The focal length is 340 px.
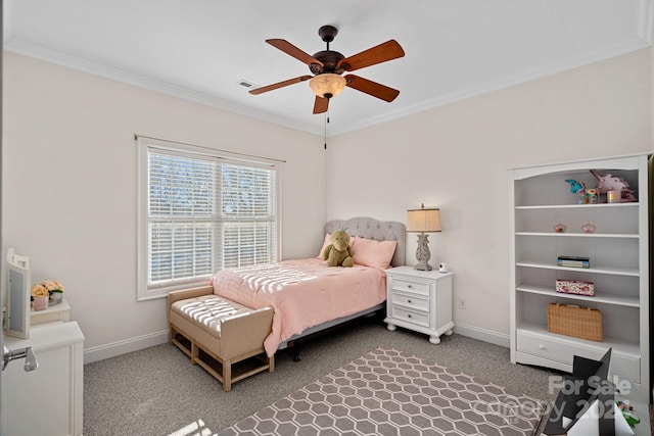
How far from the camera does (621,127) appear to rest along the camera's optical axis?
277 cm

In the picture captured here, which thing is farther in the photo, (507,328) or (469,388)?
(507,328)

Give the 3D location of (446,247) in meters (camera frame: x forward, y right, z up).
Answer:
(3.83, 1.35, -0.34)

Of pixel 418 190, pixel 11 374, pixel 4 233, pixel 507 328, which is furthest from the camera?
pixel 418 190

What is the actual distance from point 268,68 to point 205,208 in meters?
1.70

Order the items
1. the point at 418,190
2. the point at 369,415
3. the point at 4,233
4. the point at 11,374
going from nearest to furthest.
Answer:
the point at 11,374 → the point at 369,415 → the point at 4,233 → the point at 418,190

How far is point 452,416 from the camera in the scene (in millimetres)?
2258

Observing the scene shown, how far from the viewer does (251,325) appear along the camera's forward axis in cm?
270

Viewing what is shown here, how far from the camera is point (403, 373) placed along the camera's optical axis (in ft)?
9.25

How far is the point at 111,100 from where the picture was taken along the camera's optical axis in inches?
124

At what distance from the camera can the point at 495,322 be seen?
3.44 meters

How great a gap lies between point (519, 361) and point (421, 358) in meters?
0.83

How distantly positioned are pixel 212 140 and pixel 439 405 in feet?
11.2

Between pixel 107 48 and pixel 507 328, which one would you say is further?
pixel 507 328

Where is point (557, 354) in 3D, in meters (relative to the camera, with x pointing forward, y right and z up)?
(2.76, 1.88, -1.12)

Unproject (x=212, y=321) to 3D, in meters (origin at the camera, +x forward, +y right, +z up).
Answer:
(2.74, -0.93, -0.84)

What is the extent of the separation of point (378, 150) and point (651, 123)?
264 cm

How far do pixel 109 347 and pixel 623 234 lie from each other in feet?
14.5

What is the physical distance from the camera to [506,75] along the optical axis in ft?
10.7

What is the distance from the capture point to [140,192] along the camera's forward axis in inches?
131

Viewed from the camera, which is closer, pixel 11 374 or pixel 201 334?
pixel 11 374

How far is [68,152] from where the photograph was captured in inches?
115

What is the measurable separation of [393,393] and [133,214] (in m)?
2.85
